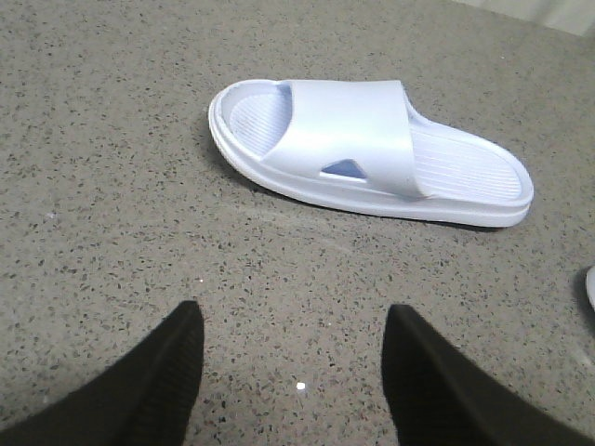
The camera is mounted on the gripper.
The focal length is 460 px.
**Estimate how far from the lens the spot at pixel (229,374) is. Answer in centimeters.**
approximately 22.2cm

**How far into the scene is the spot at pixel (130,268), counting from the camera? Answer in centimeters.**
approximately 24.0cm

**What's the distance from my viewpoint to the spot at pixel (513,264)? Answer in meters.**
approximately 0.328m

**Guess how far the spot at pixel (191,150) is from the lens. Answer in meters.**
approximately 0.300m

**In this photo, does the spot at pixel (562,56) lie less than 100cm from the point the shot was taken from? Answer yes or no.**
yes

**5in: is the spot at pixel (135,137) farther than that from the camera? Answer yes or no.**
yes

